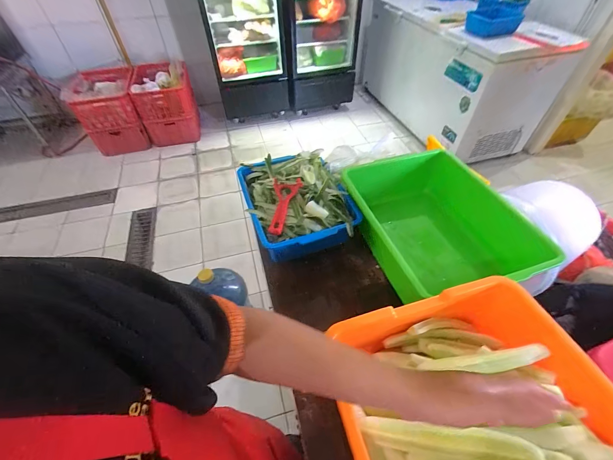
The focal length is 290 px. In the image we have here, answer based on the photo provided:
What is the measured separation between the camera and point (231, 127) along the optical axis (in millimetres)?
2632

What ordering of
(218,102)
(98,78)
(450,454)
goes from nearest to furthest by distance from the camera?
1. (450,454)
2. (98,78)
3. (218,102)

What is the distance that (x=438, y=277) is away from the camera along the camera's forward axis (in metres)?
0.669

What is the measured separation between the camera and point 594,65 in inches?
71.75

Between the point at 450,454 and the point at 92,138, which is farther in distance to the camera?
the point at 92,138

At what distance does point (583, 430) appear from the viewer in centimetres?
35.6

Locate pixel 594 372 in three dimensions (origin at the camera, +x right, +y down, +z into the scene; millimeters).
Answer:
(402, 199, 398)

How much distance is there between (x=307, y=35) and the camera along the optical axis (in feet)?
7.808

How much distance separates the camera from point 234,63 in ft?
7.014

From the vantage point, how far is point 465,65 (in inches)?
77.94

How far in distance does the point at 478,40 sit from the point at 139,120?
7.733 ft

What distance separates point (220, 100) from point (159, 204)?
103.9 cm

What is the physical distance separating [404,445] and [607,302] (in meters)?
0.612

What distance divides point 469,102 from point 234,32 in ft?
5.461

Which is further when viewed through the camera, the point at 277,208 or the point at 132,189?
the point at 132,189

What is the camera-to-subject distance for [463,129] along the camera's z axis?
2.111m

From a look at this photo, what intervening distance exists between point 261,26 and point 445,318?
7.394 ft

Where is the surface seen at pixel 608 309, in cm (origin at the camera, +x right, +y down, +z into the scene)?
(66.9, 17.7, 63.3)

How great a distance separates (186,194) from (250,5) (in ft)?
4.465

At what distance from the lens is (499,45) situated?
179.9cm

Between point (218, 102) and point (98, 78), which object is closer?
point (98, 78)

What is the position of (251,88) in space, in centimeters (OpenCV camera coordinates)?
(-45.9, -118.8, 239.1)

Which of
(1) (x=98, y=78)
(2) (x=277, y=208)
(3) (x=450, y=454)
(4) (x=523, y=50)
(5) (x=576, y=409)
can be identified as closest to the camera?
(3) (x=450, y=454)
